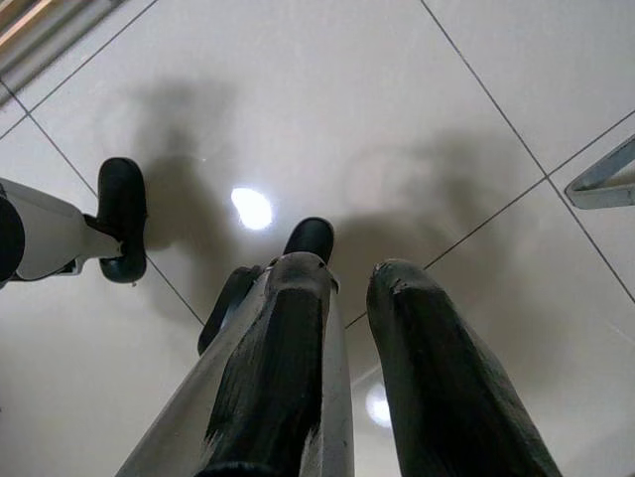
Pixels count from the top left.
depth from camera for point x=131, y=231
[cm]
59
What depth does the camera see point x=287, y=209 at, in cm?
60
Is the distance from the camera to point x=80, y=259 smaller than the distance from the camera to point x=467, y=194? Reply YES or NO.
YES.
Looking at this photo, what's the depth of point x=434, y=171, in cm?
59
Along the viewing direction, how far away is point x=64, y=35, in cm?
59
